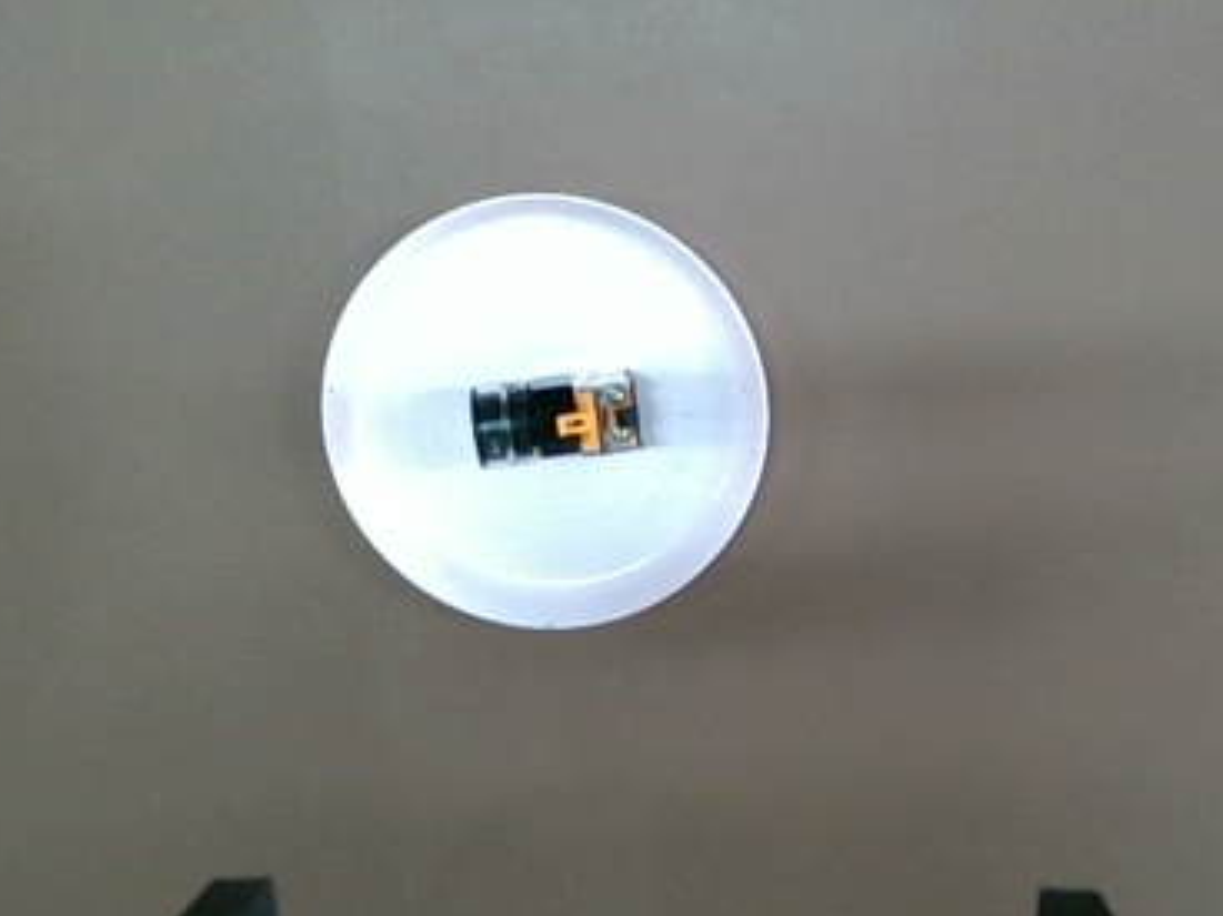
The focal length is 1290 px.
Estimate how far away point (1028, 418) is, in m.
0.56
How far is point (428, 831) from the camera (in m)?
0.60
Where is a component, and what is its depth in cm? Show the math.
Pixel: (564, 414)
Endpoints: (476, 427), (638, 408)
Size in pixels = sqrt((638 - 476)^2 + (427 - 408)^2) = 163 px
Real size ≈ 6.5 cm
Distance from the camera = focal length * real size / size in pixels = 1290 * 6.5 / 163 = 51.4 cm
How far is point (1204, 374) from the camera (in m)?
0.56
